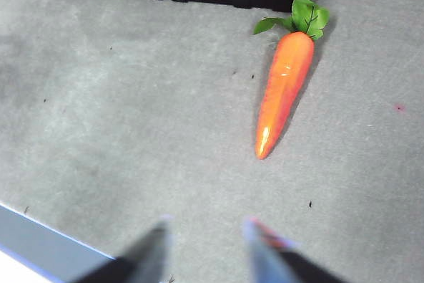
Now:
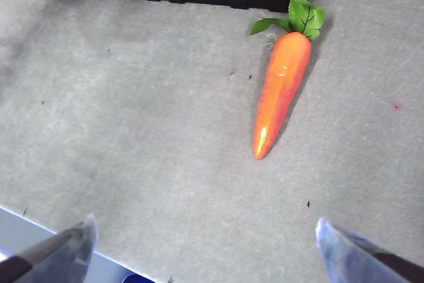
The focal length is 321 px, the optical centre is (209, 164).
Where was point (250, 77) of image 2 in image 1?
[253, 76]
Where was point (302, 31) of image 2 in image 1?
[305, 31]
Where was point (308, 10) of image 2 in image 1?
[311, 10]
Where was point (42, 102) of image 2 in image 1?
[44, 100]
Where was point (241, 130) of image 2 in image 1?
[243, 130]
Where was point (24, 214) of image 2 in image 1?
[25, 212]
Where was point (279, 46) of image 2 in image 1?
[282, 46]
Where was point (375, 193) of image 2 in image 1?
[377, 193]
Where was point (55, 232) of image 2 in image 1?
[56, 230]
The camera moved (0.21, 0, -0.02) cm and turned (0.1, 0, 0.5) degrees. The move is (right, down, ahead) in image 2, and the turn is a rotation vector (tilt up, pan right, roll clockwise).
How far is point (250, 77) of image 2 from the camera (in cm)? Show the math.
Match in image 1: (253, 76)
Lens distortion: small
Corrected for the turn = (253, 76) rotated by (-0.1, 0, -0.5) degrees = (252, 76)
Parallax in x = 252 − 250 = 2 px, too small to triangulate
Estimated depth ≈ 39.0 cm
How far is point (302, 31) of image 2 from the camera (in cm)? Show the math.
Match in image 1: (305, 31)
Lens distortion: small
Corrected for the turn = (305, 31) rotated by (-0.1, 0, -0.5) degrees = (304, 31)
Parallax in x = 304 − 302 = 2 px, too small to triangulate
Estimated depth ≈ 36.1 cm
